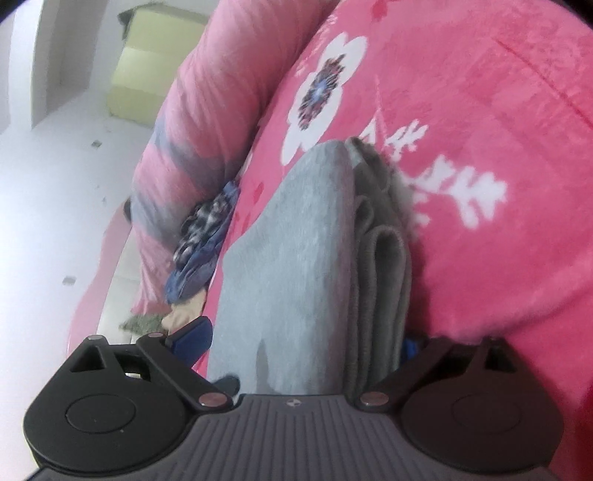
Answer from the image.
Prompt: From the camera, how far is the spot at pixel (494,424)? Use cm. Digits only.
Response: 3.9

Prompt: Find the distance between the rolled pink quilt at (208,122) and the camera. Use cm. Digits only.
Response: 65.0

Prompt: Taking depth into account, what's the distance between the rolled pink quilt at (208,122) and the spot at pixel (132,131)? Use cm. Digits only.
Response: 199.3

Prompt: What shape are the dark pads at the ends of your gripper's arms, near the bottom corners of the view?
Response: They are rounded, roughly like discs.

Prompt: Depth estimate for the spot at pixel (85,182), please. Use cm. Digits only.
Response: 156.4

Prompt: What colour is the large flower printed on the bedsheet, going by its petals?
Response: White

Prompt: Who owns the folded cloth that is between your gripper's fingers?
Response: I can't tell who owns the cloth from this photo.

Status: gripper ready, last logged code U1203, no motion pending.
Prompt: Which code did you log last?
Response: U1203

